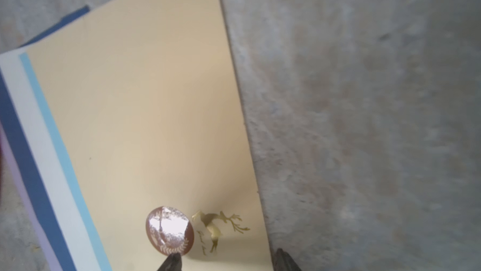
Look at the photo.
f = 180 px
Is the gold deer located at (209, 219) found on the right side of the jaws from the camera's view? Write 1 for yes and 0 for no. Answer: 0
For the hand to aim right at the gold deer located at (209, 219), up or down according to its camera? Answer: That's a move up.
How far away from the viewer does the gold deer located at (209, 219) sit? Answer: The camera is 0.103 meters from the gold deer located at (209, 219).
